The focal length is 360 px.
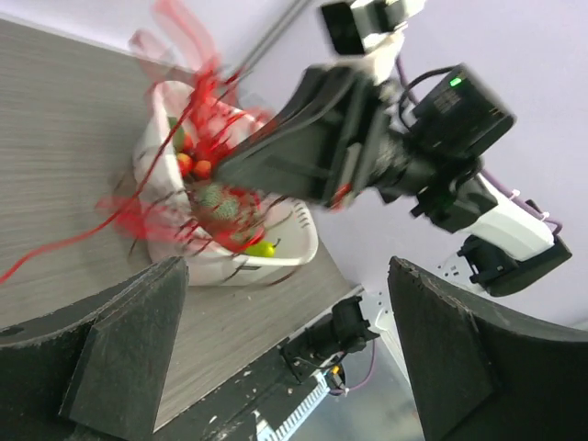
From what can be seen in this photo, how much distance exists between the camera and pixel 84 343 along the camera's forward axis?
0.250 ft

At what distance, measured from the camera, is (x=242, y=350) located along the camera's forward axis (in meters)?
0.590

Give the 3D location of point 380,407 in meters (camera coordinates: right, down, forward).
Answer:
(0.184, 0.396, 0.767)

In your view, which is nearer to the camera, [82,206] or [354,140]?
[354,140]

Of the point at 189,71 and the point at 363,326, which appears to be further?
the point at 189,71

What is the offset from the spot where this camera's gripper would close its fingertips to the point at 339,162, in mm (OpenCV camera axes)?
(34, -60, 99)

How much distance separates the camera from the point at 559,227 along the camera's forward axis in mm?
500

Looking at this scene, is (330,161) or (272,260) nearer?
(330,161)

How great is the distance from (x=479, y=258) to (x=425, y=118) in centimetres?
33.7

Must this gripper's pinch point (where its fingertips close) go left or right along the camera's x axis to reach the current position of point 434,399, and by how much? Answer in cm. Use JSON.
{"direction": "right", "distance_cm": 4.3}

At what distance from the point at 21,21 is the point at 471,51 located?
878 mm

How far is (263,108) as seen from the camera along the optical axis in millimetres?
1078

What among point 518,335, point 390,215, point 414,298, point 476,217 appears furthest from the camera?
point 390,215

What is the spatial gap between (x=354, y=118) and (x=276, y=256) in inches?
17.65

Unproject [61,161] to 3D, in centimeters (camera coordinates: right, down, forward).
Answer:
(-35.1, -9.2, 53.7)

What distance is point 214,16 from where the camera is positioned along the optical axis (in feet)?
2.880

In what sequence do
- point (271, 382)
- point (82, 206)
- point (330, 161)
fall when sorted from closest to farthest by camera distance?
1. point (330, 161)
2. point (82, 206)
3. point (271, 382)

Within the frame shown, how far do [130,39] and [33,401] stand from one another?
929 mm

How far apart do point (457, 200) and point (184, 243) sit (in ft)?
1.117

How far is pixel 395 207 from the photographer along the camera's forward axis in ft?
2.990

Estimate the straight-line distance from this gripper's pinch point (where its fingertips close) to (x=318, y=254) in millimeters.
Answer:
777

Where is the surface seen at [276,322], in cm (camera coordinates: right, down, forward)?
(-3.6, 18.8, 68.2)

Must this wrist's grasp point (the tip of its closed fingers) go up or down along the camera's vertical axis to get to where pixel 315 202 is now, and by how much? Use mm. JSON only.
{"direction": "up", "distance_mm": 32}

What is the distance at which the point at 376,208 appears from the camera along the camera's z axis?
0.936 meters

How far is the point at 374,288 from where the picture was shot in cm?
98.1

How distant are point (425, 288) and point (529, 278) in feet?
1.557

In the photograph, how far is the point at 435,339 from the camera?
102 millimetres
